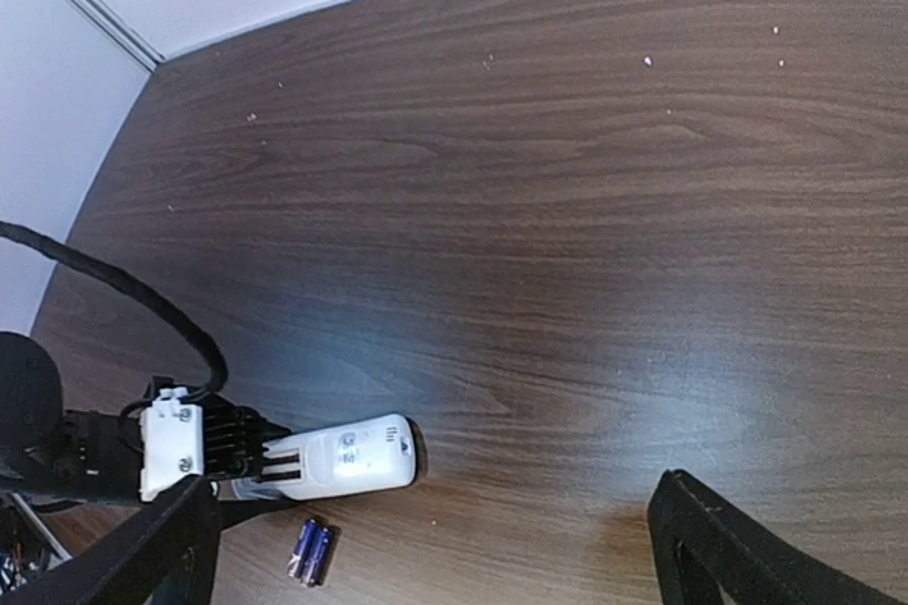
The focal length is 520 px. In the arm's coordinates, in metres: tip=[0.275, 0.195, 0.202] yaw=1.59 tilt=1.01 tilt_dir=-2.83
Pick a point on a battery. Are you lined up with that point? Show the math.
Battery: pixel (310, 532)
Going straight down, the gripper lands at: (586, 503)
Error right in the picture: about -0.176 m
Error up in the picture: about -0.016 m
Picture right, in the arm's axes = (cos(yaw), sin(yaw)) = (cos(1.59), sin(1.59)) = (-0.019, 1.000)
Picture up, in the arm's axes = (-sin(yaw), cos(yaw)) = (-1.000, -0.019)
Move = error right * picture right + error up * picture up = -0.176 * (-0.019, 1.000) + (-0.016) * (-1.000, -0.019) = (0.019, -0.176) m
Target = tip + move = (0.275, 0.195) + (0.019, -0.176) = (0.294, 0.019) m
Length of the move = sqrt(0.019^2 + (-0.176)^2) = 0.177 m
Lined up (within 0.02 m)? 0.177 >= 0.02, so no
